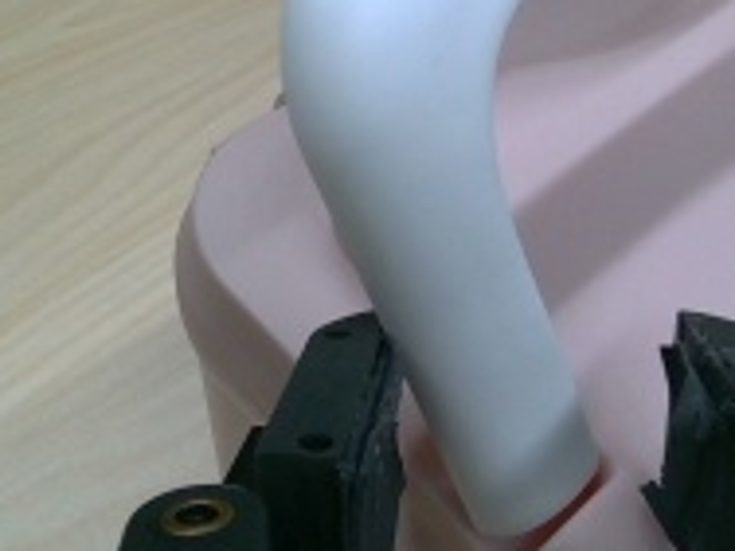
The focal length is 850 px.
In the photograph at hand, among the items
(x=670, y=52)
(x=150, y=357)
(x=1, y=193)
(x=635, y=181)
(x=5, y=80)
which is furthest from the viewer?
(x=5, y=80)

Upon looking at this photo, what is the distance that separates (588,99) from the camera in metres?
0.17

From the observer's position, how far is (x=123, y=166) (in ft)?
1.09

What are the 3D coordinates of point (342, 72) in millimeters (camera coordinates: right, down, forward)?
(-2, -18, 79)

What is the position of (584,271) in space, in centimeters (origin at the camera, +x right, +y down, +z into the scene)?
(3.6, -0.1, 13.7)

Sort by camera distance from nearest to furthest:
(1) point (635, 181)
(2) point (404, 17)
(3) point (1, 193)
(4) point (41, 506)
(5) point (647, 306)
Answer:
(2) point (404, 17)
(5) point (647, 306)
(1) point (635, 181)
(4) point (41, 506)
(3) point (1, 193)

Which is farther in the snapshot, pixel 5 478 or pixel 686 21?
pixel 5 478

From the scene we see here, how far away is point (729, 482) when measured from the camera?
0.257 feet

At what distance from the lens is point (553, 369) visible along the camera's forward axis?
0.09m

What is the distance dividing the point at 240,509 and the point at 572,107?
12.2cm

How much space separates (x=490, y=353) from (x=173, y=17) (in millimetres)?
330

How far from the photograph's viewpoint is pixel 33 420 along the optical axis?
0.27m

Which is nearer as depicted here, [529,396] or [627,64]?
[529,396]

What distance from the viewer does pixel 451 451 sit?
9.3 centimetres

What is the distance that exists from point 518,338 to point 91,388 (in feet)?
0.71

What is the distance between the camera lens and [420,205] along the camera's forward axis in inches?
3.26

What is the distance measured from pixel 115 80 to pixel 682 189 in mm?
262

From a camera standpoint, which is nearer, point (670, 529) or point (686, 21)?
point (670, 529)

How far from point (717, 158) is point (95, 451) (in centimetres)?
19.8

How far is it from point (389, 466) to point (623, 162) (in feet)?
0.31

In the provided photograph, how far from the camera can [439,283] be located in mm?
86

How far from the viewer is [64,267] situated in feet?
0.99

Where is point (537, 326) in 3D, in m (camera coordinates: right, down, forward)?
(0.019, 0.006, 0.090)
